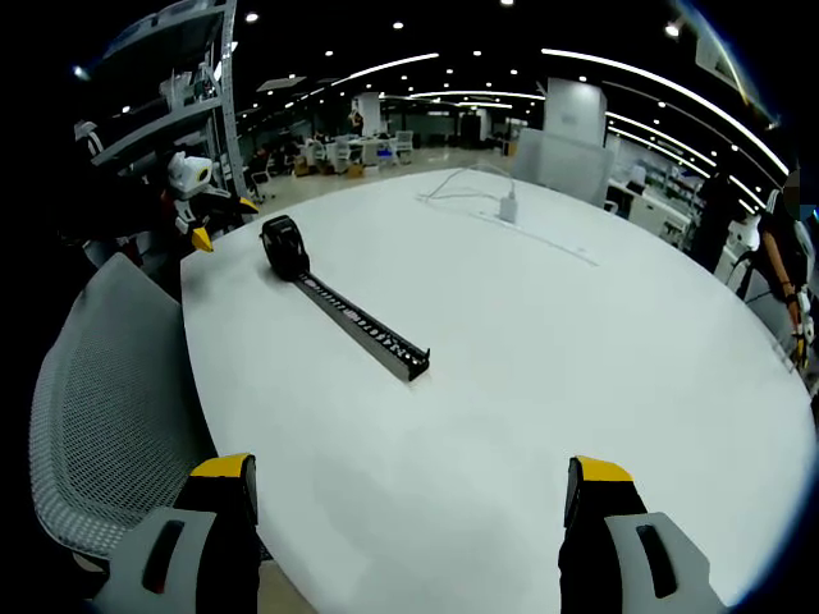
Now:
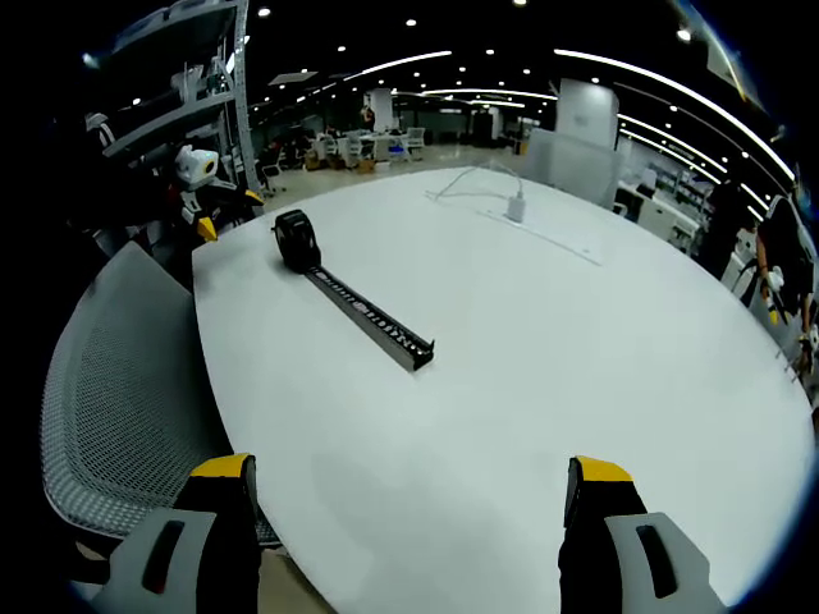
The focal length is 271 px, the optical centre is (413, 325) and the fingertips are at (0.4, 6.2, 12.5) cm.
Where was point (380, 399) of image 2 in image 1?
[375, 411]
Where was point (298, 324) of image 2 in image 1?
[288, 334]
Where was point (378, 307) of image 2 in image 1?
[369, 315]
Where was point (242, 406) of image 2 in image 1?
[232, 419]
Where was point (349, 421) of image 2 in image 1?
[344, 434]
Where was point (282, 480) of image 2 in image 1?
[276, 493]
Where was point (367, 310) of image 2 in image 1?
[359, 318]
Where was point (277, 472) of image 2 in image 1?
[270, 485]
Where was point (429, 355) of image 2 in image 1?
[425, 364]
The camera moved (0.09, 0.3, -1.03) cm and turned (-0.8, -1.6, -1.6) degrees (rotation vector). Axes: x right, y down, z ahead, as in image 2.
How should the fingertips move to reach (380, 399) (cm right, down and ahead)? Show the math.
In image 1: (375, 411)
Lens distortion: small
Without the rotation = (375, 411) rotated by (0.8, 1.6, 1.6) degrees = (381, 406)
Shift in y = 406 - 399 = 7 px, too small to triangulate
Estimated depth ≈ 20.9 cm
Right of the camera ≈ -2.6 cm
Down from the camera ≈ 5.9 cm
Offset = (right, down, depth) - fingertips = (-2.6, 5.9, 20.9) - (0.4, 6.2, 12.5) = (-3.0, -0.3, 8.4) cm
Is that point where the fingertips would close? no
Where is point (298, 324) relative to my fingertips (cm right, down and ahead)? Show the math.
In image 1: (288, 334)
Lens distortion: small
Without the rotation = (288, 334) rotated by (0.8, 1.6, 1.6) degrees = (297, 327)
Shift in y = 327 - 324 = 3 px, too small to triangulate
Estimated depth ≈ 27.4 cm
Right of the camera ≈ -12.4 cm
Down from the camera ≈ -0.2 cm
Offset = (right, down, depth) - fingertips = (-12.4, -0.2, 27.4) - (0.4, 6.2, 12.5) = (-12.8, -6.4, 14.9) cm
Is that point where the fingertips would close? no
